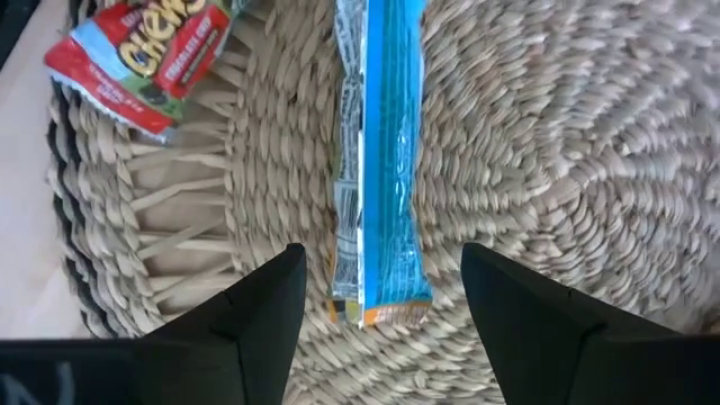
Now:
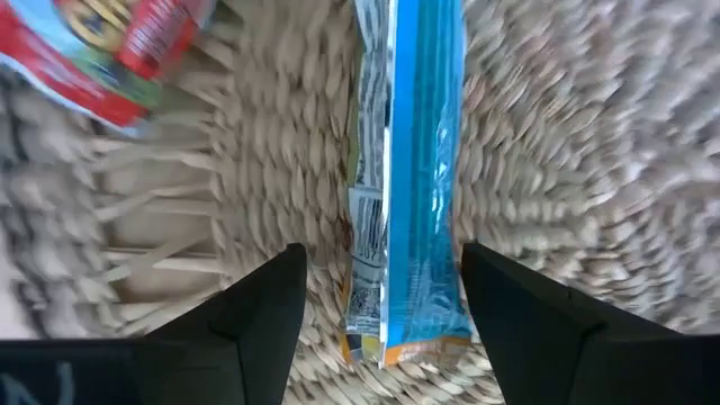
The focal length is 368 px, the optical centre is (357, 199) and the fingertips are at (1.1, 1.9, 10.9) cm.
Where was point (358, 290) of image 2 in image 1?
[341, 262]
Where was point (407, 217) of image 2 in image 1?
[376, 202]
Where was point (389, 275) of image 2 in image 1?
[364, 250]
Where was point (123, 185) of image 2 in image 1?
[153, 180]
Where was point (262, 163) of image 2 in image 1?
[266, 163]
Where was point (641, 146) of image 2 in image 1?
[569, 149]
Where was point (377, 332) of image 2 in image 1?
[356, 296]
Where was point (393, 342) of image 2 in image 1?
[369, 305]
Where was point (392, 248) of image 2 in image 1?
[366, 228]
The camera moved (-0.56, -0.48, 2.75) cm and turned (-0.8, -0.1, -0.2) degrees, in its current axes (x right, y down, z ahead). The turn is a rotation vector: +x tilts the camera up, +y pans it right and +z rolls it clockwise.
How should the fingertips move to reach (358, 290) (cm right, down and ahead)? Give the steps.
Same point in image 1: (341, 262)
Lens distortion: small
Without the rotation = (341, 262) rotated by (0.8, 0.1, 0.2) degrees = (341, 257)
Disparity in y = 257 − 290 = -33 px
Pixels from centre = 257 − 199 = 58 px
Depth = (focal length × move down − pixels from centre × move ahead) / disparity = (368 × (-0.48) − 58 × 2.75) / (-33) = (-176.64 − 159.5) / (-33) = -336.14 / (-33) = 10.2 cm
Right of the camera = (x − centre x) × depth / focal length = (358 − 357) × 10.2 / 368 = 0.0 cm
Down from the camera = (y − centre y) × depth / focal length = (290 − 199) × 10.2 / 368 = 2.5 cm
Offset = (right, down, depth) − fingertips = (0.0, 2.5, 10.2) − (1.1, 1.9, 10.9) = (-1.1, 0.6, -0.7) cm
Would closing now pinch that exact spot? yes
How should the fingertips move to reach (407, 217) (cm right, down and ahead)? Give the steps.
Same point in image 1: (376, 202)
Lens distortion: small
Without the rotation = (376, 202) rotated by (0.8, 0.1, 0.2) degrees = (377, 197)
Disparity in x = 377 − 407 = -30 px
Pixels from centre = 377 − 357 = 20 px
Depth = (focal length × move right − pixels from centre × move ahead) / disparity = (368 × (-0.56) − 20 × 2.75) / (-30) = (-206.08 − 55) / (-30) = -261.08 / (-30) = 8.7 cm
Right of the camera = (x − centre x) × depth / focal length = (407 − 357) × 8.7 / 368 = 1.2 cm
Down from the camera = (y − centre y) × depth / focal length = (217 − 199) × 8.7 / 368 = 0.4 cm
Offset = (right, down, depth) − fingertips = (1.2, 0.4, 8.7) − (1.1, 1.9, 10.9) = (0.1, -1.5, -2.2) cm
Would closing now pinch that exact spot? no
